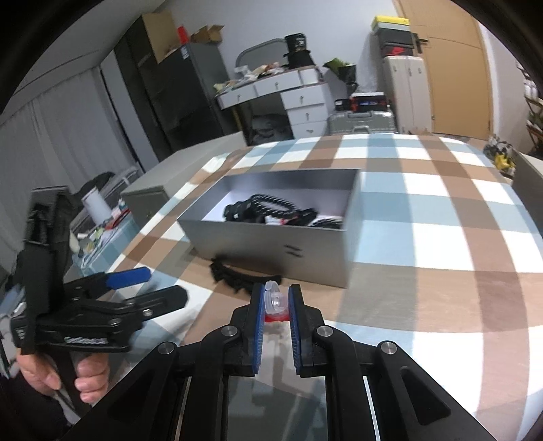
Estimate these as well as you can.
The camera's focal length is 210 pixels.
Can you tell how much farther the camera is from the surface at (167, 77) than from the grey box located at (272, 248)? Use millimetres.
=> 1321
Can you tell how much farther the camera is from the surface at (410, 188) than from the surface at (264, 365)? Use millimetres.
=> 107
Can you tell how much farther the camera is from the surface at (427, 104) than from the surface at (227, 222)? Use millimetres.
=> 800
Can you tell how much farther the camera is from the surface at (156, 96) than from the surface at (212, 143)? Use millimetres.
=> 1081
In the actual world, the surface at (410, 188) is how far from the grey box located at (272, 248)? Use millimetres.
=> 216
